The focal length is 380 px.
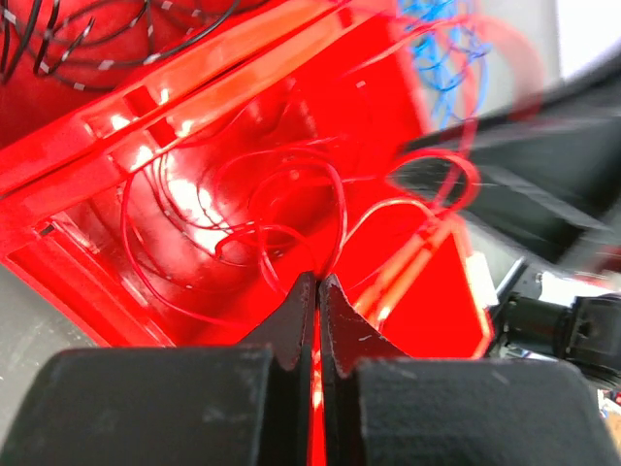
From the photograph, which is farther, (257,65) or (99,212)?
(99,212)

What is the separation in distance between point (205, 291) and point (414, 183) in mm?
124

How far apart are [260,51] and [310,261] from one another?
0.412ft

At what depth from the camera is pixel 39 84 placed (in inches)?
5.84

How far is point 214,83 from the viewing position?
0.383 ft

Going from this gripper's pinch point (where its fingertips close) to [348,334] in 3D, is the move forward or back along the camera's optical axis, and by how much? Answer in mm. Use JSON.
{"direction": "back", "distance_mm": 64}

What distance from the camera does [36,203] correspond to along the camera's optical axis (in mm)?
111

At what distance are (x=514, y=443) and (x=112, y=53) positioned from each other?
0.19 meters

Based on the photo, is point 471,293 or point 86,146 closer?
point 86,146

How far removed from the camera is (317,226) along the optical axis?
0.813ft

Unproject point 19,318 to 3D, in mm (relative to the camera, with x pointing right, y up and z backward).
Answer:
(-124, -36, -157)

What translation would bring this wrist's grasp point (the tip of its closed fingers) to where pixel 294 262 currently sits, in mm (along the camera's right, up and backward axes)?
(-13, 2, -78)

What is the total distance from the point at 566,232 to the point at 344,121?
126mm

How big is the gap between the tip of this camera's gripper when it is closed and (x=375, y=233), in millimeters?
73

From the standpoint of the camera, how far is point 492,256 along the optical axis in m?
0.44

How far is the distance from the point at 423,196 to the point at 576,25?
52.1 centimetres

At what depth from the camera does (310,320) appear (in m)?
0.10

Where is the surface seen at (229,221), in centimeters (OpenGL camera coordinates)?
(-4.8, 0.7, -21.1)

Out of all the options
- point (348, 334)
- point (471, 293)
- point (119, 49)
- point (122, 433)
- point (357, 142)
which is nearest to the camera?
point (122, 433)

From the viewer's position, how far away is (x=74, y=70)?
0.507 ft

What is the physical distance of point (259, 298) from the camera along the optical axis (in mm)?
211

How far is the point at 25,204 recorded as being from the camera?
0.11m

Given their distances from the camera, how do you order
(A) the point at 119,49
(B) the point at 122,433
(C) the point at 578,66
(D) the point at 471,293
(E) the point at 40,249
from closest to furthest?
1. (B) the point at 122,433
2. (E) the point at 40,249
3. (A) the point at 119,49
4. (D) the point at 471,293
5. (C) the point at 578,66

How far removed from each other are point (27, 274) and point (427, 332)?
254 millimetres

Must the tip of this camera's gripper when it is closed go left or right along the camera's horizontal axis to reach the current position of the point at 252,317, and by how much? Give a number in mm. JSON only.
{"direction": "left", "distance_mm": 34}

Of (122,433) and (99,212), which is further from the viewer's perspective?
(99,212)

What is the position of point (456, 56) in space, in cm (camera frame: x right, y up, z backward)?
(12.8, 16.0, -34.1)
